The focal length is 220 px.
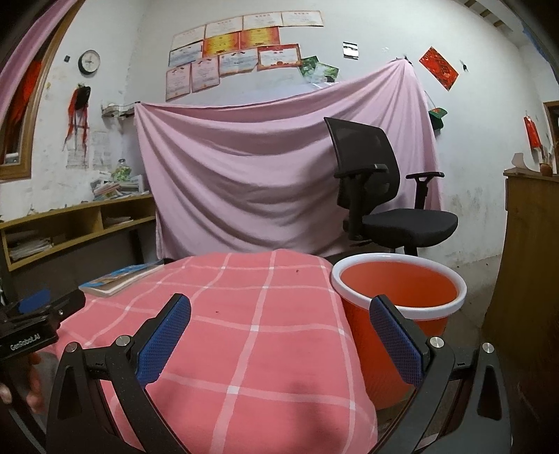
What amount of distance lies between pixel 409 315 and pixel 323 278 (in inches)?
6.78

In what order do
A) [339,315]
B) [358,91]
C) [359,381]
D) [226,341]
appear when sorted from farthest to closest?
1. [358,91]
2. [339,315]
3. [226,341]
4. [359,381]

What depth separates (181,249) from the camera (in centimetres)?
118.3

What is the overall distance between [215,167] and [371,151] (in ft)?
2.75

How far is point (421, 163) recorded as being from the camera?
107.5 cm

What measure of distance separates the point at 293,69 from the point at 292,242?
3.553 feet

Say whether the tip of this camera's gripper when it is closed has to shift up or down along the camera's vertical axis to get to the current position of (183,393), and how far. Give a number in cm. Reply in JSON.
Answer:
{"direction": "down", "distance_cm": 10.1}

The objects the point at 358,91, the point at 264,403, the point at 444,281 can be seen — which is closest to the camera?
the point at 264,403

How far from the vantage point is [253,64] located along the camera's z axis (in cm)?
105.3

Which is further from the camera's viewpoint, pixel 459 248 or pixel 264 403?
pixel 459 248

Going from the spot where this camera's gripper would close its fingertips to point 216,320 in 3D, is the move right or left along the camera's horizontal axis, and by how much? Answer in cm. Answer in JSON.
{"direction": "left", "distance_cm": 7.8}

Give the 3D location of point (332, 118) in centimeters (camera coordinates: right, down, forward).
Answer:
(26.1, -54.6, 90.0)

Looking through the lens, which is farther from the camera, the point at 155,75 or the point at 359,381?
the point at 155,75

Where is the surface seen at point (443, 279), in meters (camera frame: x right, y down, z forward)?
(0.356, 0.100, 0.350)

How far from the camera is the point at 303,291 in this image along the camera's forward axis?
0.32 meters

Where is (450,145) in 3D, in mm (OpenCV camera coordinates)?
(1219, -621, 1052)

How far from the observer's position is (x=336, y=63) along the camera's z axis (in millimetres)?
1016

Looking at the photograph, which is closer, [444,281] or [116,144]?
[444,281]

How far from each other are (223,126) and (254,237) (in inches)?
26.30

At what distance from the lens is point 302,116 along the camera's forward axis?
1088mm

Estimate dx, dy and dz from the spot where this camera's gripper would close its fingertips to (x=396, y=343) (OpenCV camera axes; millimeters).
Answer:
(50, 11, -56)

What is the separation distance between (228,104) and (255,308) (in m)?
1.26

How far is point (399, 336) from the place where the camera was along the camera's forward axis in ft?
0.24

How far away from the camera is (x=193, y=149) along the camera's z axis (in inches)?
44.04

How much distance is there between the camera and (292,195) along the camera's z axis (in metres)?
1.15

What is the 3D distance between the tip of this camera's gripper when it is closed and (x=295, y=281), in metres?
0.24

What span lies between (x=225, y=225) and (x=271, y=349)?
104.1cm
